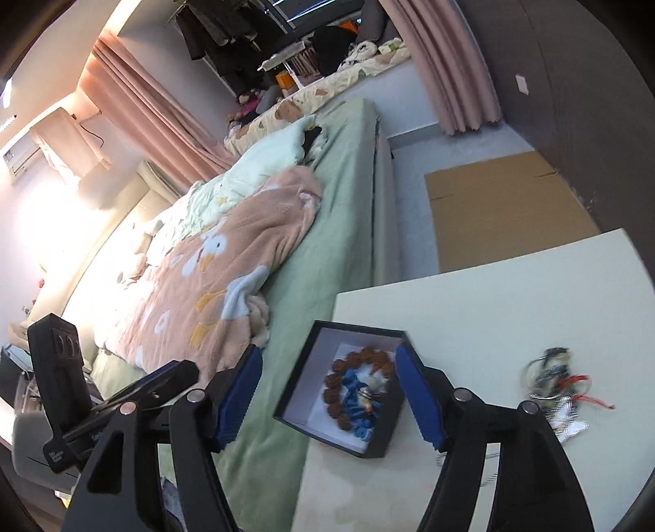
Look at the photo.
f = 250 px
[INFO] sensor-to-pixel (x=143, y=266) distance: 117 cm
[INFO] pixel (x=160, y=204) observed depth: 197 cm
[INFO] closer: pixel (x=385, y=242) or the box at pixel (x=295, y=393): the box at pixel (x=295, y=393)
